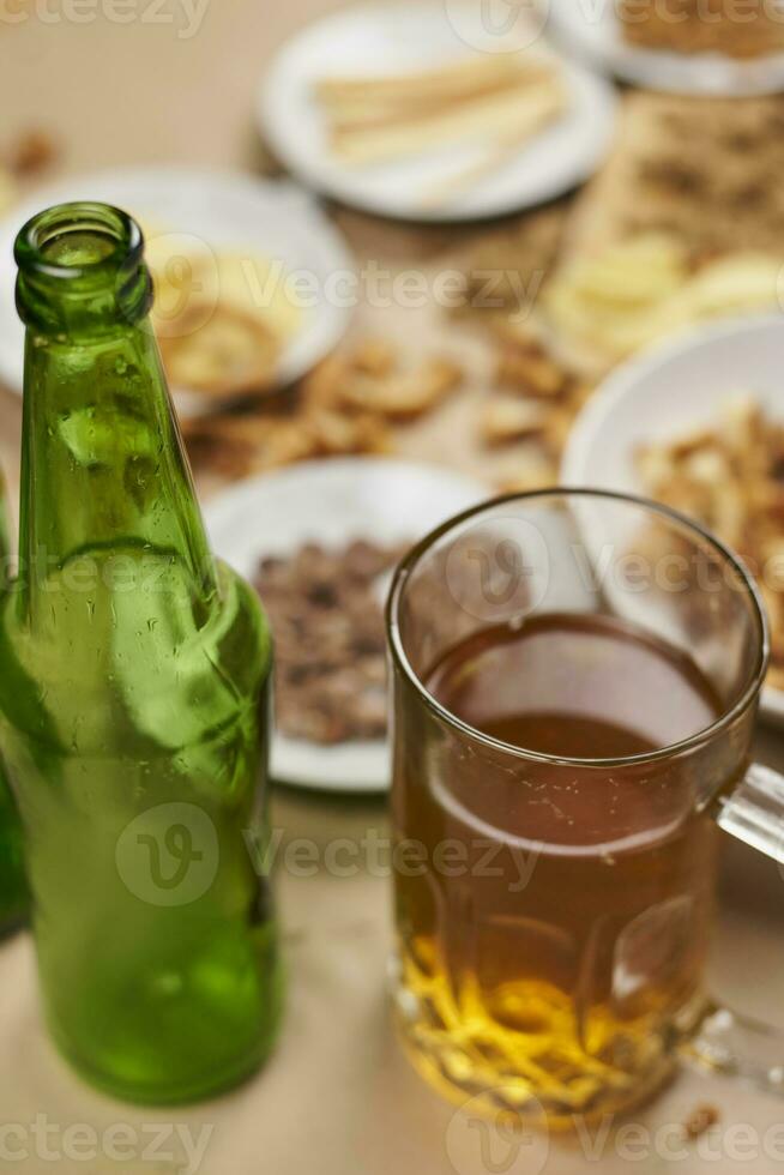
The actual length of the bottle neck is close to 8.6 centimeters.
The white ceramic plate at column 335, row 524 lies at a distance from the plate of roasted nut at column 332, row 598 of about 4.1 centimeters.
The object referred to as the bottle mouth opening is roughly 2.8 centimeters long.
